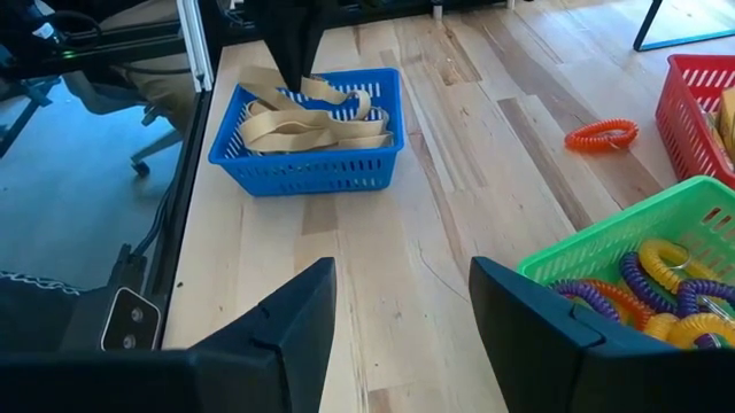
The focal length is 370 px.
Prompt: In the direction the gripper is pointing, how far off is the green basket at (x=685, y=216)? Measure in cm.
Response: Approximately 13.5 centimeters.

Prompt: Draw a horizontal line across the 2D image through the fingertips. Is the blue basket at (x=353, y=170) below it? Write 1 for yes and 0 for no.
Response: 0.

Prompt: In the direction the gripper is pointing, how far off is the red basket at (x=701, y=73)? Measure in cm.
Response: Approximately 25.3 centimeters.

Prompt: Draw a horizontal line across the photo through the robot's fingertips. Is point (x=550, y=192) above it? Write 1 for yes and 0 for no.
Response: 1.

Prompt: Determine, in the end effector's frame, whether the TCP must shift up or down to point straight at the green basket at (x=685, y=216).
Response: Shift down.

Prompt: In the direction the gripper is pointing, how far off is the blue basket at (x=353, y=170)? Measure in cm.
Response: Approximately 19.8 centimeters.

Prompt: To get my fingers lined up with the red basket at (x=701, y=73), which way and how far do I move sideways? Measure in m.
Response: I'd say 0.278 meters to the right.

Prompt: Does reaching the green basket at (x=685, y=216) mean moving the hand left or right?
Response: Hmm, right.

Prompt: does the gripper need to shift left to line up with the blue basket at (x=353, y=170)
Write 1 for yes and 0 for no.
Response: 1

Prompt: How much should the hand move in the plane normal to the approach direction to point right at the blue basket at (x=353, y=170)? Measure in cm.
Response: It's 2.9 centimeters to the left and 2.3 centimeters down in the gripper's frame.

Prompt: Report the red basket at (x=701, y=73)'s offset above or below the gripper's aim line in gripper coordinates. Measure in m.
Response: In the tool frame, the vertical correction needed to align with the red basket at (x=701, y=73) is 0.051 meters up.

